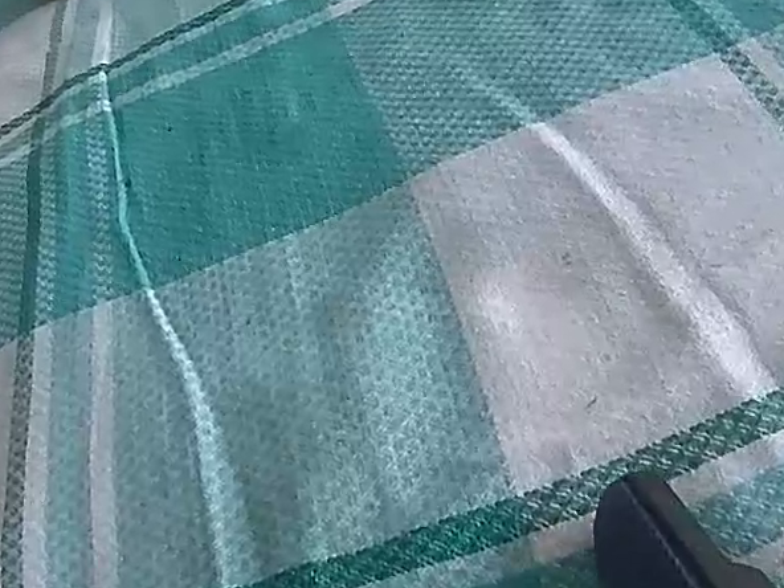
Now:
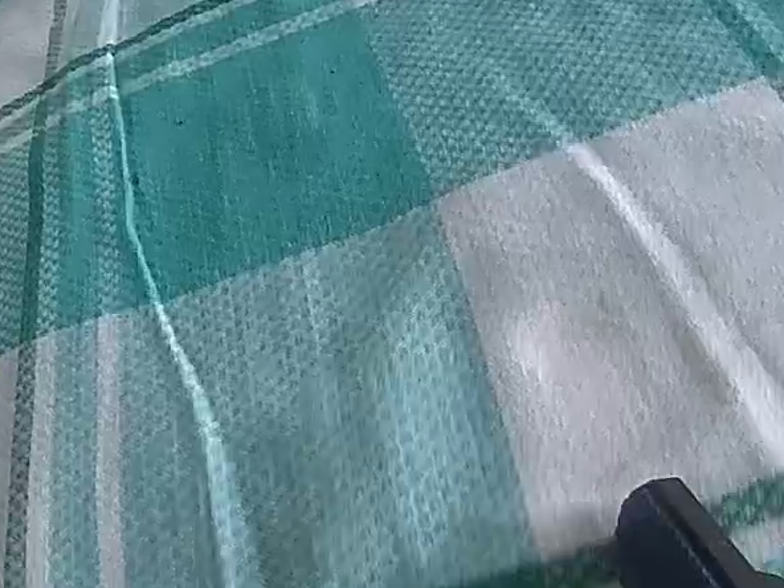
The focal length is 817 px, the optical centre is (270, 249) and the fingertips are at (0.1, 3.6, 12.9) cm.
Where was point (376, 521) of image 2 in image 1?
[357, 469]
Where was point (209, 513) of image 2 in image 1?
[198, 474]
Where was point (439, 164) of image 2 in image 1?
[411, 149]
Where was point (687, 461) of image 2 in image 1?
[654, 393]
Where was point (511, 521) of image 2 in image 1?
[487, 459]
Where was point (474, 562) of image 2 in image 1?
[453, 499]
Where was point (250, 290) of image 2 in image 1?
[236, 272]
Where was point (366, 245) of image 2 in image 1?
[344, 224]
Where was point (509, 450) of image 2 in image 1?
[482, 396]
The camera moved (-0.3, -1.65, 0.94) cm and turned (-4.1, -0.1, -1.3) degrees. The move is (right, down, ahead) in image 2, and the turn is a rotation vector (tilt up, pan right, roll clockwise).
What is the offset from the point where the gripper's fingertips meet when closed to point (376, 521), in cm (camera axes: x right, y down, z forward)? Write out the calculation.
Match in image 1: (357, 469)
Lens distortion: small
Corrected for the turn = (357, 469) rotated by (4.1, 0.1, 1.3) degrees = (353, 409)
Shift in y = 409 − 521 = -112 px
Pixels from centre = 409 − 249 = 160 px
Depth = (focal length × move down − pixels from centre × move ahead) ÷ shift = (817 × (-1.65) − 160 × 0.94) ÷ (-112) = (-1348.05 − 150.4) ÷ (-112) = -1498.45 ÷ (-112) = 13.4 cm
Right of the camera ≈ 1.8 cm
Down from the camera ≈ 4.7 cm
From the fingertips = (right, down, depth) − fingertips = (1.8, 4.7, 13.4) − (0.1, 3.6, 12.9) = (1.7, 1.1, 0.5) cm
Between the fingers? maybe
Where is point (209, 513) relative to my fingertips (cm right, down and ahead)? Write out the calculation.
Match in image 1: (198, 474)
Lens distortion: small
Corrected for the turn = (198, 474) rotated by (4.1, 0.1, 1.3) degrees = (196, 411)
Shift in y = 411 − 513 = -102 px
Pixels from centre = 411 − 249 = 162 px
Depth = (focal length × move down − pixels from centre × move ahead) ÷ shift = (817 × (-1.65) − 162 × 0.94) ÷ (-102) = (-1348.05 − 152.28) ÷ (-102) = -1500.33 ÷ (-102) = 14.7 cm
Right of the camera = (x − centre x) × depth ÷ focal length = (209 − 270) × 14.7 ÷ 817 = -1.1 cm
Down from the camera = (y − centre y) × depth ÷ focal length = (513 − 249) × 14.7 ÷ 817 = 4.8 cm
From the fingertips = (right, down, depth) − fingertips = (-1.1, 4.8, 14.7) − (0.1, 3.6, 12.9) = (-1.2, 1.2, 1.8) cm
Between the fingers? maybe
